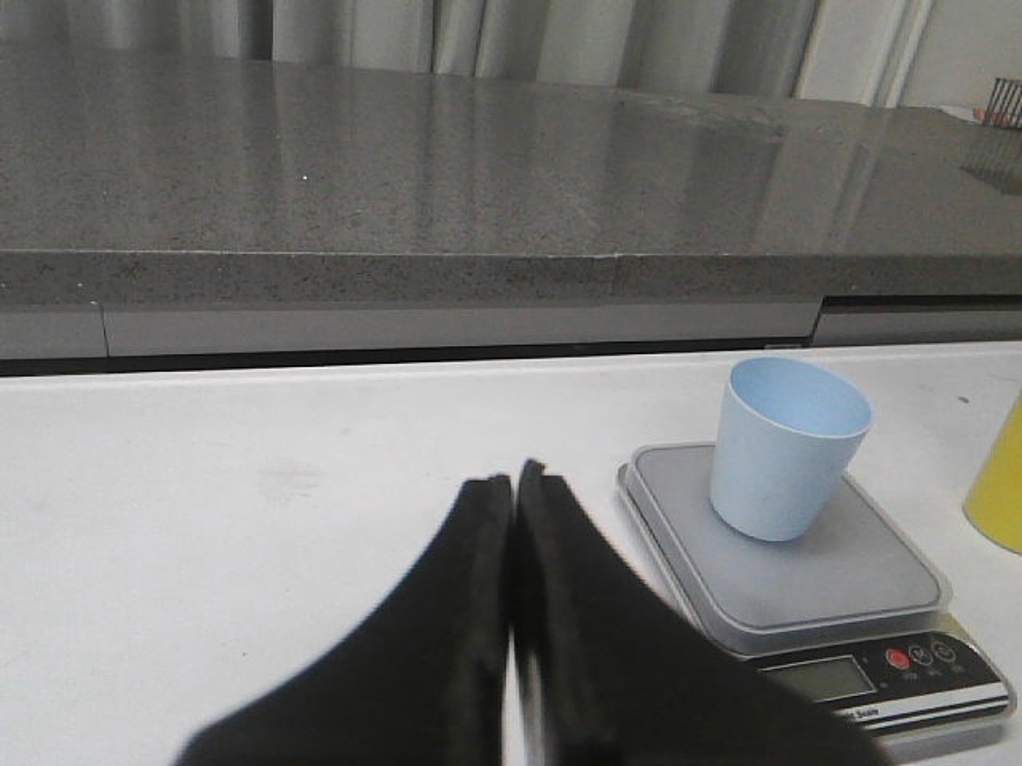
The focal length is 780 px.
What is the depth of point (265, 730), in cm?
5.8
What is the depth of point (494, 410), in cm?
58.0
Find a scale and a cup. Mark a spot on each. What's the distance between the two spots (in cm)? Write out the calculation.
Scale: at (835, 610), depth ≈ 40.3 cm
Cup: at (804, 415), depth ≈ 45.0 cm
Offset across the image ≈ 9.5 cm
Depth offset = 45.0 − 40.3 = 4.7 cm
Total distance = √(offset across the image² + depth offset²) = √(9.5² + 4.7²) = 10.6 cm
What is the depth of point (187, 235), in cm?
55.2
